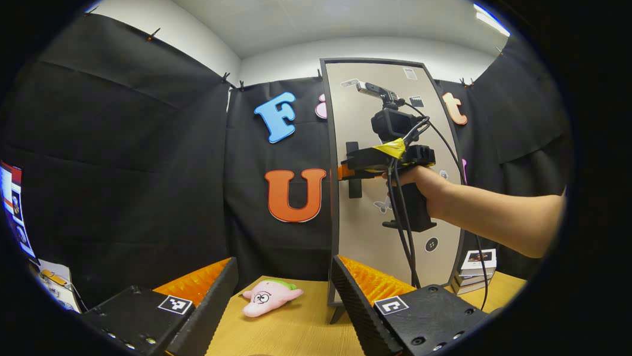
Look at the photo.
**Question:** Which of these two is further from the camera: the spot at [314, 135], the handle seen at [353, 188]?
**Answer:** spot at [314, 135]

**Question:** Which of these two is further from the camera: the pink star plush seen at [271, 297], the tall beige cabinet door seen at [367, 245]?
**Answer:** pink star plush

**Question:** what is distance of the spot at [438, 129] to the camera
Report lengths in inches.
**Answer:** 18.3

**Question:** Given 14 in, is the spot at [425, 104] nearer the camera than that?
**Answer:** no

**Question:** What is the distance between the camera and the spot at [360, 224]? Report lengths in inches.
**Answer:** 17.5

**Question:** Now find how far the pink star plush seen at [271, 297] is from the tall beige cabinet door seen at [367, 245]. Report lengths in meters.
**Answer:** 0.370

